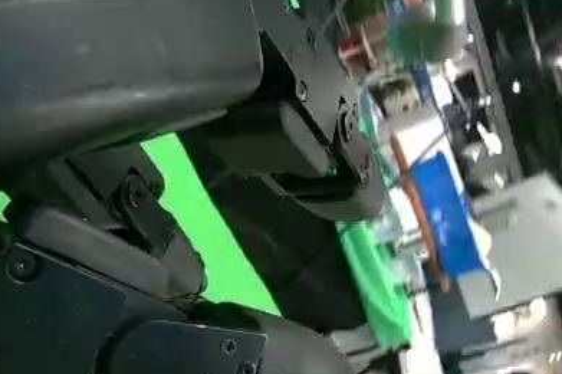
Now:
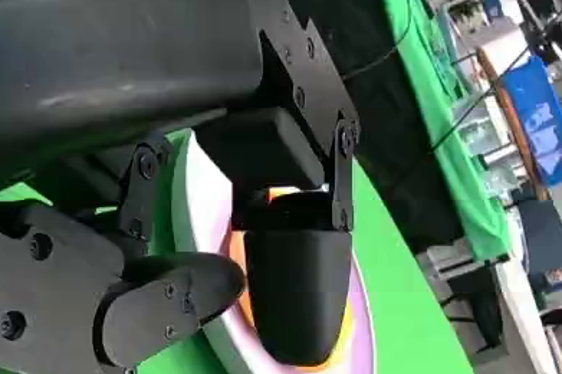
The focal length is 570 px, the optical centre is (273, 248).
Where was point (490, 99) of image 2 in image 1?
[397, 191]
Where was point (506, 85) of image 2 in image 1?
[414, 177]
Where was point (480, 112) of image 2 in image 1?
[386, 203]
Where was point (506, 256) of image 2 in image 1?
[408, 344]
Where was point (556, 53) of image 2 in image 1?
[480, 134]
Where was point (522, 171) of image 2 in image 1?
[428, 259]
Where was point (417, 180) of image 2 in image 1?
[323, 265]
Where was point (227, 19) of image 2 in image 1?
on the gripper
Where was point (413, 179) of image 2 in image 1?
[318, 263]
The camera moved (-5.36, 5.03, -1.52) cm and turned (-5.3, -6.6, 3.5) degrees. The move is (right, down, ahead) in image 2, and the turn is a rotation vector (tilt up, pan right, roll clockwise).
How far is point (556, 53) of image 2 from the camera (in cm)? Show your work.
Same point in image 1: (480, 134)
Lens distortion: small
Corrected for the turn = (480, 134) rotated by (5.3, 6.6, -3.5) degrees = (555, 55)
Shift in y = 55 - 53 = 2 px, too small to triangulate
Depth by eye ~ 564.6 cm
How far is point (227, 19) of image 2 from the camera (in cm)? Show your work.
Same point in image 1: it moves with the camera, so can't triangulate
Depth by eye ~ 8.8 cm
